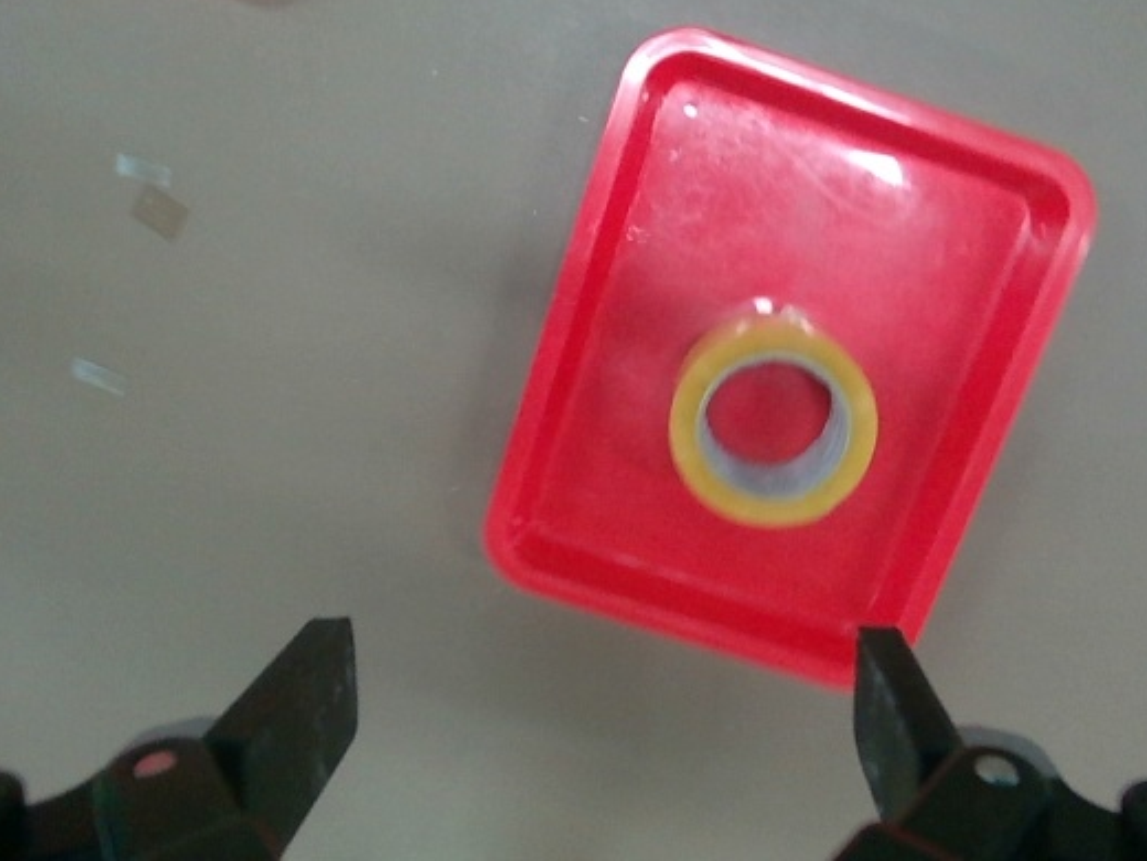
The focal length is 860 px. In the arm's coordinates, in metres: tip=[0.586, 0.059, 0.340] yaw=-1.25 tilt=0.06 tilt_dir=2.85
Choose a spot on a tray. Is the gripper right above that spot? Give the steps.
Tray: at (841, 221)
Spot straight below the gripper: (666, 337)
Error right in the picture ≈ 0.100 m
Error up in the picture ≈ 0.067 m
Picture right, in the arm's axes = (cos(yaw), sin(yaw)) = (cos(-1.25), sin(-1.25)) = (0.315, -0.949)
Picture up, in the arm's axes = (-sin(yaw), cos(yaw)) = (0.949, 0.315)
Move = error right * picture right + error up * picture up = 0.100 * (0.315, -0.949) + 0.067 * (0.949, 0.315) = (0.095, -0.074) m
Target = tip + move = (0.586, 0.059) + (0.095, -0.074) = (0.681, -0.015) m
Length of the move = sqrt(0.095^2 + (-0.074)^2) = 0.120 m
Lined up (within 0.02 m)? 0.120 >= 0.02, so no
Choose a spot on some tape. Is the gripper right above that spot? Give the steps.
Tape: at (689, 424)
Spot straight below the gripper: (666, 337)
Error right in the picture ≈ 0.013 m
Error up in the picture ≈ -0.040 m
Picture right, in the arm's axes = (cos(yaw), sin(yaw)) = (cos(-1.25), sin(-1.25)) = (0.315, -0.949)
Picture up, in the arm's axes = (-sin(yaw), cos(yaw)) = (0.949, 0.315)
Move = error right * picture right + error up * picture up = 0.013 * (0.315, -0.949) + (-0.040) * (0.949, 0.315) = (-0.034, -0.025) m
Target = tip + move = (0.586, 0.059) + (-0.034, -0.025) = (0.552, 0.034) m
Length of the move = sqrt((-0.034)^2 + (-0.025)^2) = 0.042 m
Lined up (within 0.02 m)? 0.042 >= 0.02, so no
